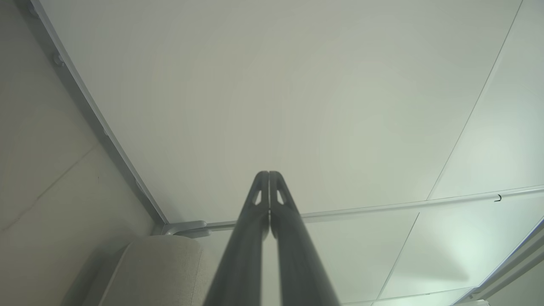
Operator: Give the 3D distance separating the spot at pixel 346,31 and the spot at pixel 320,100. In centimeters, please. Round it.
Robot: Approximately 18 centimeters.
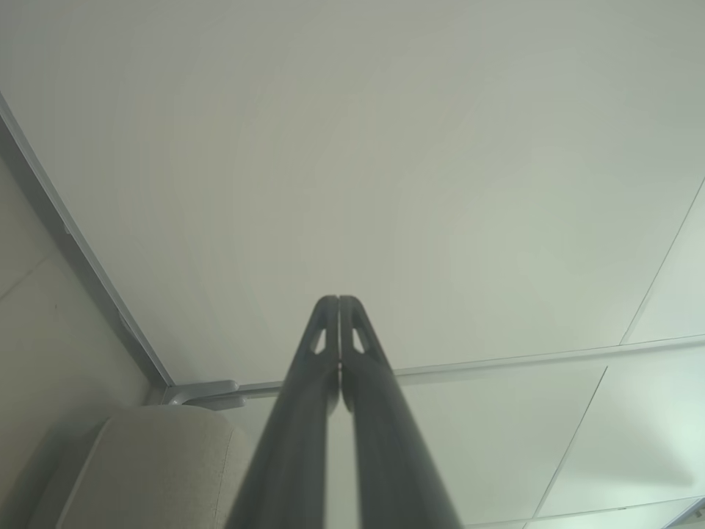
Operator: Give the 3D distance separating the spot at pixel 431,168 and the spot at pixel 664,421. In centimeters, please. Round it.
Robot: Approximately 112 centimeters.
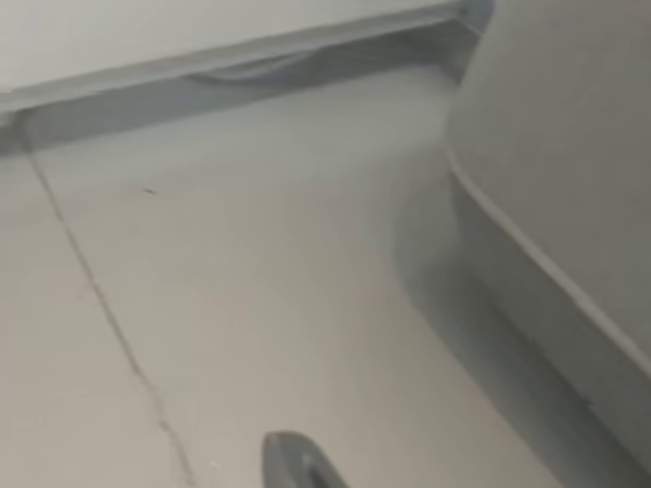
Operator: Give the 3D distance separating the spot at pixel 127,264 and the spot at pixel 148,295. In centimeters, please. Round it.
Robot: Approximately 4 centimeters.
